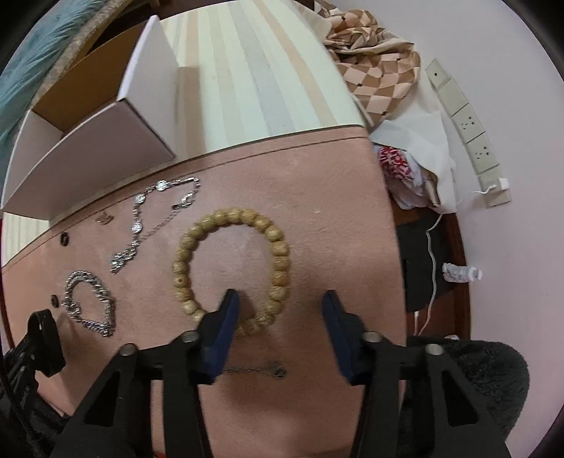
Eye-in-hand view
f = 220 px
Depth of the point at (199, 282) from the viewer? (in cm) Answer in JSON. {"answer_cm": 12.8}
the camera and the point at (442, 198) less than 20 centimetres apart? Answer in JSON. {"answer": false}
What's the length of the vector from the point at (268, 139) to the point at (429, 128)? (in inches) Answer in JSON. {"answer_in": 21.8}
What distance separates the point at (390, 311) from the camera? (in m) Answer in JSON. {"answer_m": 0.128}
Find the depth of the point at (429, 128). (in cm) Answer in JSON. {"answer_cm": 42.7}
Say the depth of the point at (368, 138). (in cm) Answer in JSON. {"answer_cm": 14.3}
